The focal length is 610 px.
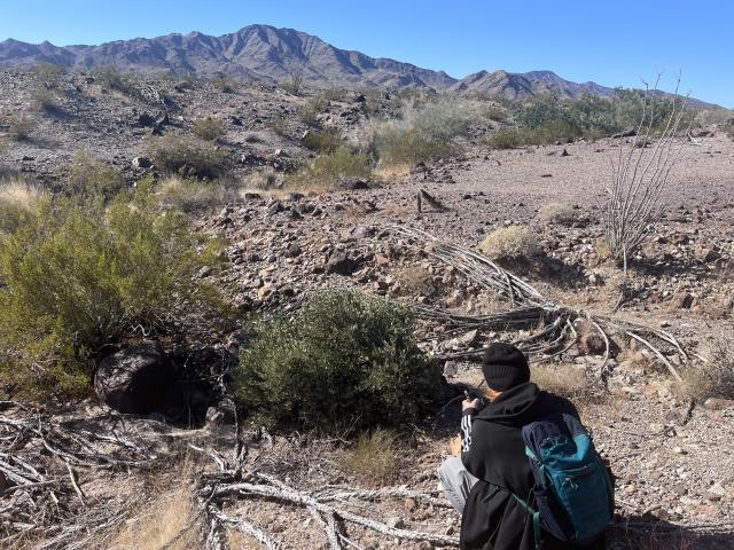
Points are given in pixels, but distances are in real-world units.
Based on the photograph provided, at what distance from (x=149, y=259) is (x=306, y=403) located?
6.77 feet

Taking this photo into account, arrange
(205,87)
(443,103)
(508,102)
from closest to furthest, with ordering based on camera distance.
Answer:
1. (443,103)
2. (205,87)
3. (508,102)

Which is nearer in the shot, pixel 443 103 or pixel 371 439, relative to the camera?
pixel 371 439

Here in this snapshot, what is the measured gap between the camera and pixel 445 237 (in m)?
7.80

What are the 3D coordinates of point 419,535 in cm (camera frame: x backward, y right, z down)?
(-331, 28, 142)

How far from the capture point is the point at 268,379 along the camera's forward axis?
181 inches

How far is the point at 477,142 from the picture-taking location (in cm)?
2152

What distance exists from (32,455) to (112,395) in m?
0.72

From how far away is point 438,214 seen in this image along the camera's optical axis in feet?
29.1

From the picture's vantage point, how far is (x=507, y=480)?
2736 millimetres

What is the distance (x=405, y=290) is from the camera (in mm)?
6645

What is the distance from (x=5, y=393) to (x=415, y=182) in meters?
8.36

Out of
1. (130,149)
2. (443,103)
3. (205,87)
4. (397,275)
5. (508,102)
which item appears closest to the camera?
(397,275)

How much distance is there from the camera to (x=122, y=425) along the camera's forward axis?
4.79 metres

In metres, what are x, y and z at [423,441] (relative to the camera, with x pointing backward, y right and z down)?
(-4.46, 0.42, 1.23)

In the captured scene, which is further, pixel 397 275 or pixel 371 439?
pixel 397 275

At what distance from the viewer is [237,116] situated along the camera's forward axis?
24.5 meters

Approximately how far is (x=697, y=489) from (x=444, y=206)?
6219 millimetres

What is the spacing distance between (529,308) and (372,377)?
7.57 feet

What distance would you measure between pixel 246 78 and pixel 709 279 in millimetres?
66584

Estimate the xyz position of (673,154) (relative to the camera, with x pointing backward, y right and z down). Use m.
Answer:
(-14.80, 7.48, -2.95)

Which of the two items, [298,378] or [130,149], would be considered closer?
[298,378]

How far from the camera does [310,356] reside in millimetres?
4609
